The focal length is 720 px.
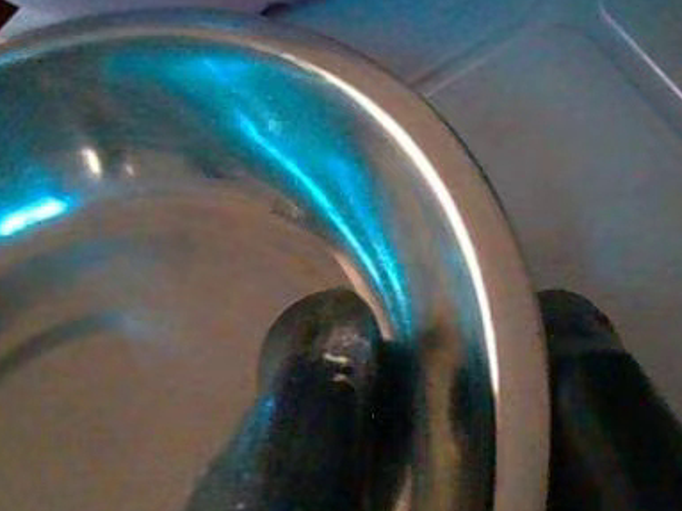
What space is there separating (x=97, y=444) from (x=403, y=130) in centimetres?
7.3

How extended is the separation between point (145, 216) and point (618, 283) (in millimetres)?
87

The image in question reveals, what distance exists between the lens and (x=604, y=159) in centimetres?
11.5

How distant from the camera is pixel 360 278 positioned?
0.114 meters

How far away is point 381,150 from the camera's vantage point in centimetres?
9.9

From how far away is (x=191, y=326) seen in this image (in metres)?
0.129

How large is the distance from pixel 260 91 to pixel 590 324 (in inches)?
2.58

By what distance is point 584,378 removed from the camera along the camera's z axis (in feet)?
0.219

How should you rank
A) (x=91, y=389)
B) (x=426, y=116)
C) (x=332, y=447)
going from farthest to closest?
(x=91, y=389), (x=426, y=116), (x=332, y=447)

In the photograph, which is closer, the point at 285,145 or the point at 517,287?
the point at 517,287

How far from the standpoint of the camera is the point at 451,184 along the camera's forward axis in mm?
90

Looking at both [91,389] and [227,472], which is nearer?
[227,472]

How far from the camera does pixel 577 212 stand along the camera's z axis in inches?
4.66

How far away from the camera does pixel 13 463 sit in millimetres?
126

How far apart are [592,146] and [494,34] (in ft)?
0.111

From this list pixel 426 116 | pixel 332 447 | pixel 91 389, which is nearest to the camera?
pixel 332 447

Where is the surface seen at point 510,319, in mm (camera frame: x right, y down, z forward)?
(18, 7, 75)

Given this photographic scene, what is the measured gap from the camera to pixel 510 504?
66mm

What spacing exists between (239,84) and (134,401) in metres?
0.056

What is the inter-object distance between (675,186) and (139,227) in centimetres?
9.5

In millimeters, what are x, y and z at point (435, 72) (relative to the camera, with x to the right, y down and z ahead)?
(19, -36, 141)

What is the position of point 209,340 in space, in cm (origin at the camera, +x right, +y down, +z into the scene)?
(-2.2, 1.5, 12.6)

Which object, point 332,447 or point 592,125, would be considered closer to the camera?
point 332,447
